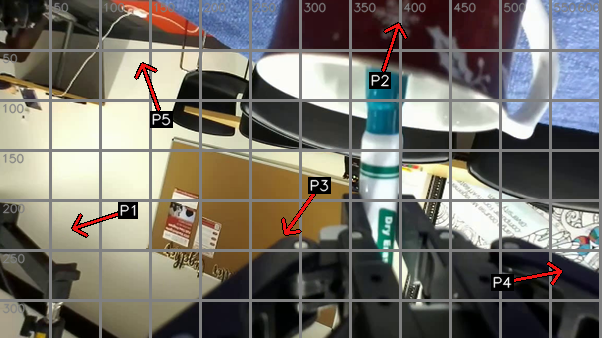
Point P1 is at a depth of 13 feet.
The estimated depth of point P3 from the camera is 9 feet.
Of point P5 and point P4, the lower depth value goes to point P4.
